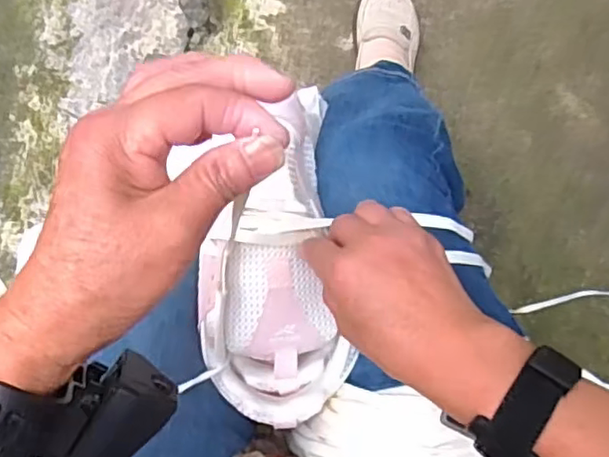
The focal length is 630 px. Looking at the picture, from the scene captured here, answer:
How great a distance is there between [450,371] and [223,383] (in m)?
0.175

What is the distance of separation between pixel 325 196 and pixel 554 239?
0.541 m

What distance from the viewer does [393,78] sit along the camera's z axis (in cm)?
69.0

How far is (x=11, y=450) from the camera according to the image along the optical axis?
0.718 feet

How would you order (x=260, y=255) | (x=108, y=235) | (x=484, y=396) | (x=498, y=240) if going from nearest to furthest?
(x=108, y=235)
(x=484, y=396)
(x=260, y=255)
(x=498, y=240)

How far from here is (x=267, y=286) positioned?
412mm

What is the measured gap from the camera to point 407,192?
1.450 feet

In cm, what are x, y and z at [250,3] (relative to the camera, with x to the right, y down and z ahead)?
(-7.8, -32.5, 90.7)

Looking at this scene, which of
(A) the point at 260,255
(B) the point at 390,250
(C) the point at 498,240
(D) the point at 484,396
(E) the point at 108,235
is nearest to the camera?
(E) the point at 108,235

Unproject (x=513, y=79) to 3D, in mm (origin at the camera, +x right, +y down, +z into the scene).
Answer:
(294, -210, 910)

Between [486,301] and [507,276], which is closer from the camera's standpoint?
[486,301]

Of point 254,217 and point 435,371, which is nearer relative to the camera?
point 435,371

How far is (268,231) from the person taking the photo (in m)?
0.410

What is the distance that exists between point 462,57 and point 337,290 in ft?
2.168

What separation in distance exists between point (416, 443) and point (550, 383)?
0.412ft

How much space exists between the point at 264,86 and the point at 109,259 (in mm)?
91

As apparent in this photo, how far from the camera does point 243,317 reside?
0.413 metres

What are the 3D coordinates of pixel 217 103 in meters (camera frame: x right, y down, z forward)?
(-0.032, -0.045, 0.226)

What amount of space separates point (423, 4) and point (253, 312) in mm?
661

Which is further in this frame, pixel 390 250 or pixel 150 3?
pixel 150 3

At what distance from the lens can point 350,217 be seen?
38.4 centimetres

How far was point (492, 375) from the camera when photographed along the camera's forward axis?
0.305 metres

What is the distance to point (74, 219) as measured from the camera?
209 mm
